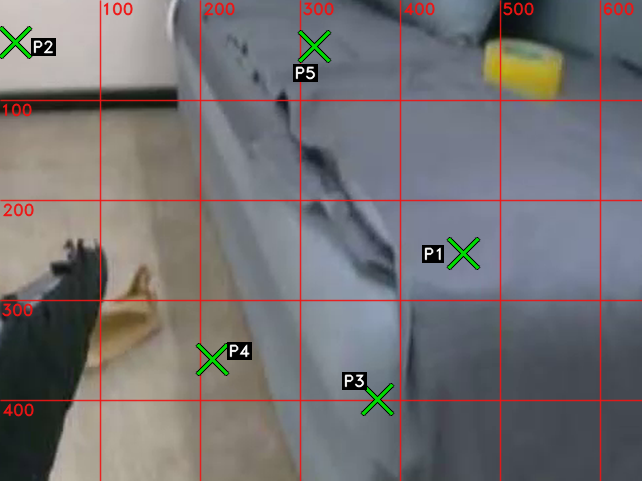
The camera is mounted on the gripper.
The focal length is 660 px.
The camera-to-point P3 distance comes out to 50.4 cm.
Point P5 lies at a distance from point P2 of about 103.4 cm.
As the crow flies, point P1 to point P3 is 11.5 cm.
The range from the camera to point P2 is 172.5 cm.
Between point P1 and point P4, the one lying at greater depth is point P4.
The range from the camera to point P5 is 108.2 cm.
